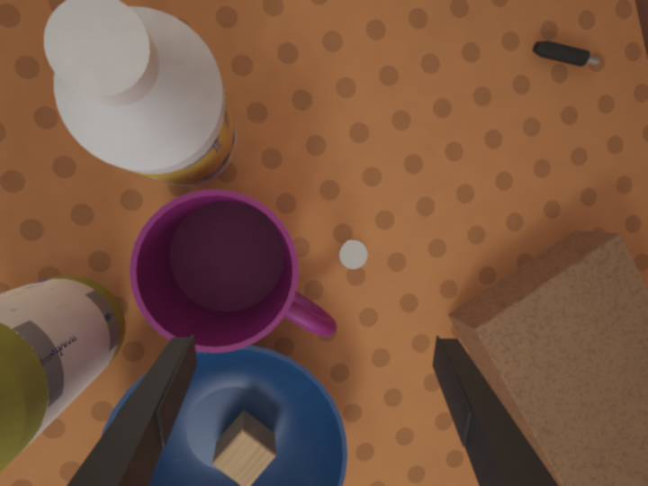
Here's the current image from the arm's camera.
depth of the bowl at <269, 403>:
297 millimetres.
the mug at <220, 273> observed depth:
286 millimetres.
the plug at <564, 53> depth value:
305 millimetres.
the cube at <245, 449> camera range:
268 millimetres.
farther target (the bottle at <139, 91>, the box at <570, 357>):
The box.
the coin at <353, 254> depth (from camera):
301 millimetres.
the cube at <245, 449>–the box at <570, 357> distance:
222 millimetres.
